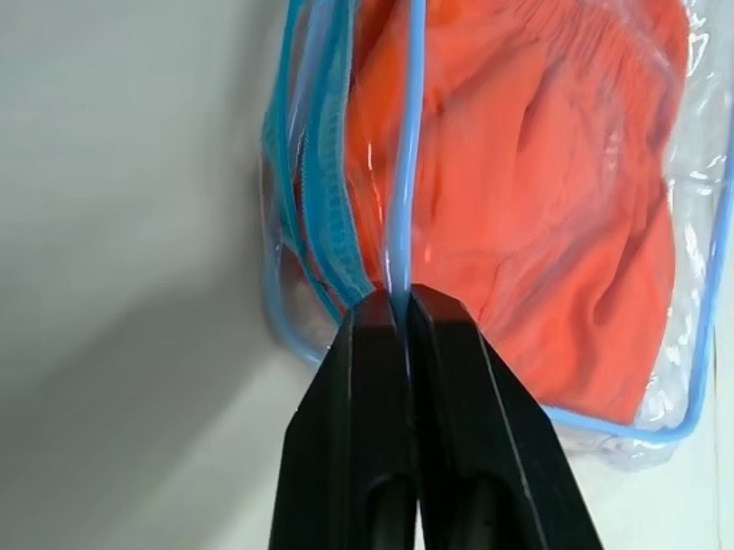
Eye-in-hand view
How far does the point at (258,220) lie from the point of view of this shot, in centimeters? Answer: About 13 cm.
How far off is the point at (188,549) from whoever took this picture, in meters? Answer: About 0.12 m.
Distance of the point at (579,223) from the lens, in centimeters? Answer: About 16 cm.
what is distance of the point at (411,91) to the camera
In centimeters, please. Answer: About 11 cm.
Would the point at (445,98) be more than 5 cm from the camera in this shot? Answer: Yes.
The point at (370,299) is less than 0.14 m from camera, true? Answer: Yes.
